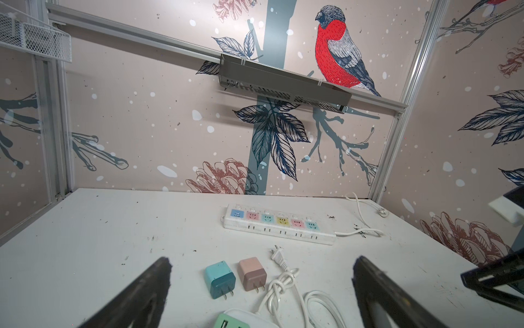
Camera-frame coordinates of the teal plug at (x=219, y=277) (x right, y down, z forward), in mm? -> (-70, 186, 312)
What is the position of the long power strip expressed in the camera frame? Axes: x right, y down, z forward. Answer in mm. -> (-43, 143, 486)
